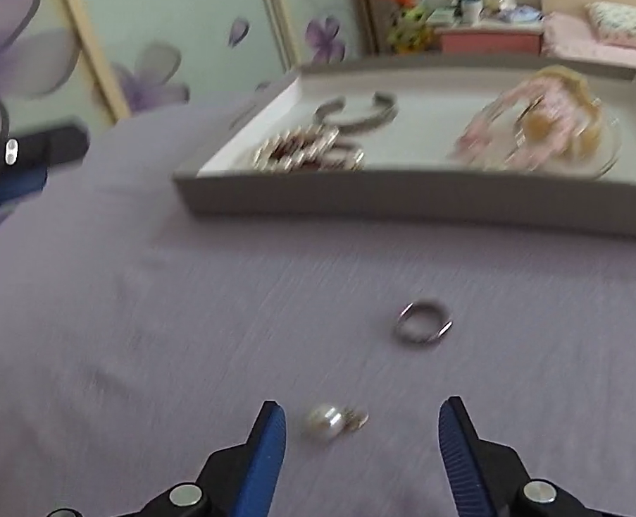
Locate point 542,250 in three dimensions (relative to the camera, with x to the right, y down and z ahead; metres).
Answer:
(0.108, -0.006, 0.190)

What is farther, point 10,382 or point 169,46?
point 169,46

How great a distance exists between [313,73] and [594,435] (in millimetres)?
389

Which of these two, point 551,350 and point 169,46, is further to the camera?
point 169,46

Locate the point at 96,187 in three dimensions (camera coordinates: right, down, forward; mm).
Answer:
(-233, -78, 411)

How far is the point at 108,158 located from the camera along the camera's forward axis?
474 mm

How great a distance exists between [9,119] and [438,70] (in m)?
0.747

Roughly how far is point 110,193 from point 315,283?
10.83 inches

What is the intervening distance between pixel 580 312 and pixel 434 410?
0.078m

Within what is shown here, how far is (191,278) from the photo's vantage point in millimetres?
243

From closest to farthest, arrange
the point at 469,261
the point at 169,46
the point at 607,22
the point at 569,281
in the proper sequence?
1. the point at 569,281
2. the point at 469,261
3. the point at 169,46
4. the point at 607,22

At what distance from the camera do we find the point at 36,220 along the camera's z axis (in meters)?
0.413

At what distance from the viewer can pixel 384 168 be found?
210 millimetres

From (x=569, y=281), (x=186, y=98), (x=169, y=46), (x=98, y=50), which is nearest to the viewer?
(x=569, y=281)

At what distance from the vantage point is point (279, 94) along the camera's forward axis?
387 mm

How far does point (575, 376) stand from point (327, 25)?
1.888m

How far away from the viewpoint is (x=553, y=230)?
198 millimetres

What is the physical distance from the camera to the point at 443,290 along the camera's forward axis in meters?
0.188

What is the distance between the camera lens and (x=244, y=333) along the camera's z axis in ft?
0.660

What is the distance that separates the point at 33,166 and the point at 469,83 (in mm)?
337

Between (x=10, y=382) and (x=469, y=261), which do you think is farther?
(x=10, y=382)

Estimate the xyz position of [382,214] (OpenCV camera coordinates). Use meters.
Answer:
(0.034, -0.024, 0.231)

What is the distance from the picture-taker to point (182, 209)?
31.1cm
